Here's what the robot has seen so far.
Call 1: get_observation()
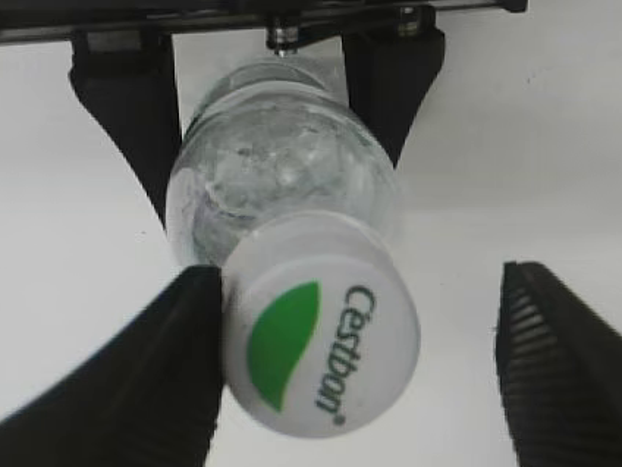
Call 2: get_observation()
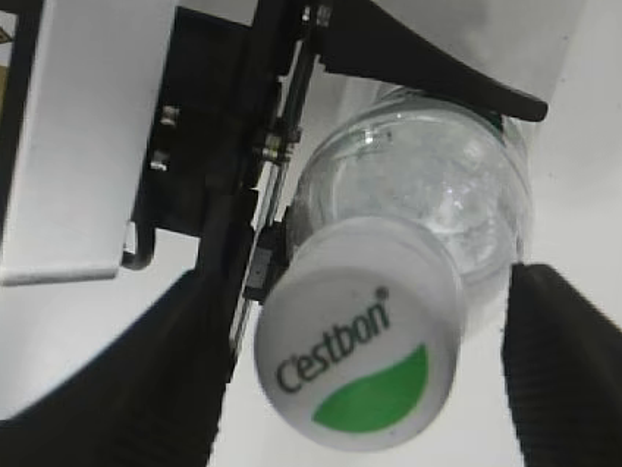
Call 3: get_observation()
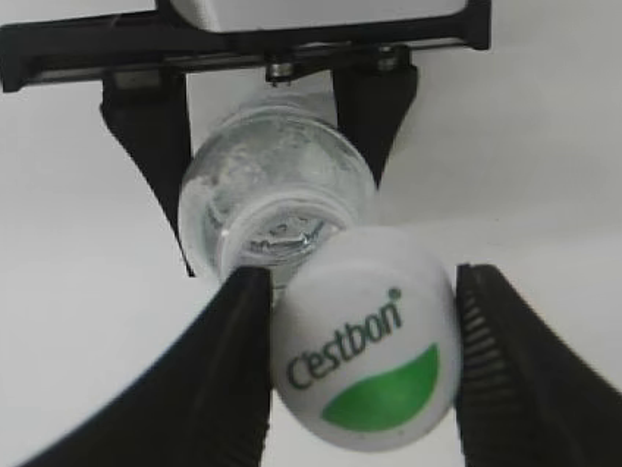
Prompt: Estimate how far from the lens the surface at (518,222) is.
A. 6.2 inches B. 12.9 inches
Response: B

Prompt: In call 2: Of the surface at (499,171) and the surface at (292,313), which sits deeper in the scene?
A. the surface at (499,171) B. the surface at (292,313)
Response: A

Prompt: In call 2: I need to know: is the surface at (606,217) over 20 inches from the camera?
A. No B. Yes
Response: A

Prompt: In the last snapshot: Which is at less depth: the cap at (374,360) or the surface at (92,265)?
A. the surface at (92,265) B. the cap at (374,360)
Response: B

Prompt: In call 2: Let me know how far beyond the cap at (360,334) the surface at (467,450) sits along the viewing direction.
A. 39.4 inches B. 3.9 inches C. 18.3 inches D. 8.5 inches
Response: D

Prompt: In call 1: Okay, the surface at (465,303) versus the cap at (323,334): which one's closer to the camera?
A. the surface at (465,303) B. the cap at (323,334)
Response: B

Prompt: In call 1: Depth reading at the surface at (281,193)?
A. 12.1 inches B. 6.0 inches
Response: B

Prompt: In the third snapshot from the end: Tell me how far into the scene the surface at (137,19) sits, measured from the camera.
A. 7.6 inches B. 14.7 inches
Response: A

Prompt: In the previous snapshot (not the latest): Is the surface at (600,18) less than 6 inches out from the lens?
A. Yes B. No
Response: B

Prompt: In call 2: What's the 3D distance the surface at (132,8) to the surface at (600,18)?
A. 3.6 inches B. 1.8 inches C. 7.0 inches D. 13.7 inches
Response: C

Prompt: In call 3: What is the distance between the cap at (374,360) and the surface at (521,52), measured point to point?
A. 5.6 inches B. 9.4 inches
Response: B

